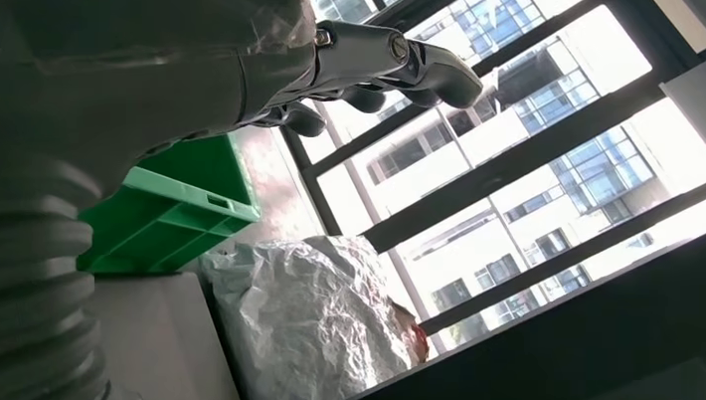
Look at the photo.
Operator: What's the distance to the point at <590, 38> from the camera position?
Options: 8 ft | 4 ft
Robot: 8 ft
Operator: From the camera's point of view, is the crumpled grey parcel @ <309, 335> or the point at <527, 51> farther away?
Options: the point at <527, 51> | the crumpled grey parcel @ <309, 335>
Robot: the point at <527, 51>
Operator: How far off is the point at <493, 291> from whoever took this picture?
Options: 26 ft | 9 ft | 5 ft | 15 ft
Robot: 9 ft
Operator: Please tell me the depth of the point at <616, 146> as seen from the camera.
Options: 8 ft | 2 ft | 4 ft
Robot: 8 ft
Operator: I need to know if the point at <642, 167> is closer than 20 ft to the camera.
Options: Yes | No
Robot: Yes
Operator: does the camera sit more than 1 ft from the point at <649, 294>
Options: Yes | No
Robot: No
